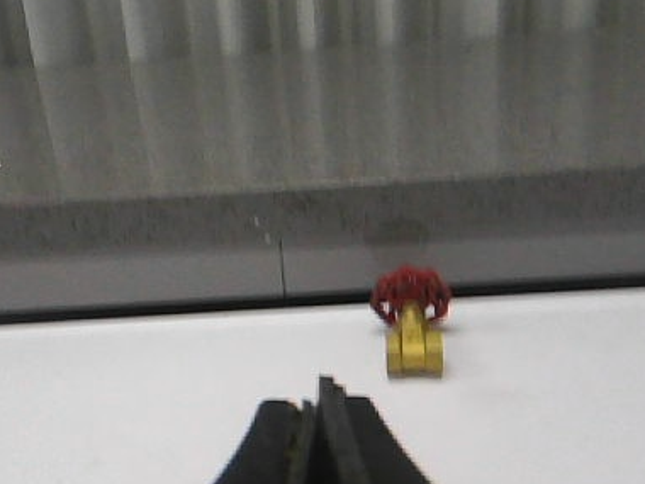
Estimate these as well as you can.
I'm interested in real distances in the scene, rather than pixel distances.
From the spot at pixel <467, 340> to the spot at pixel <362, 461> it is 44.5 cm.
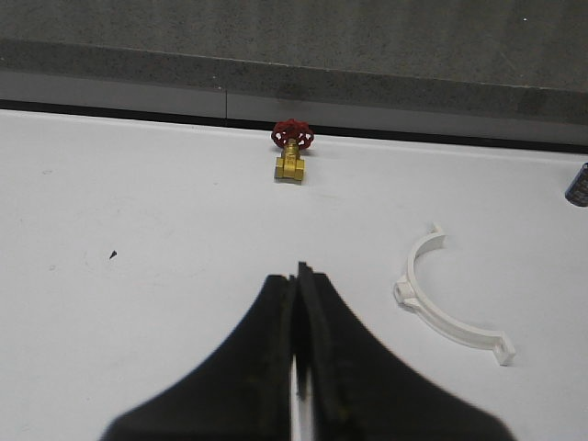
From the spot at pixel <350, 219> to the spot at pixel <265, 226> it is 9.5 cm.
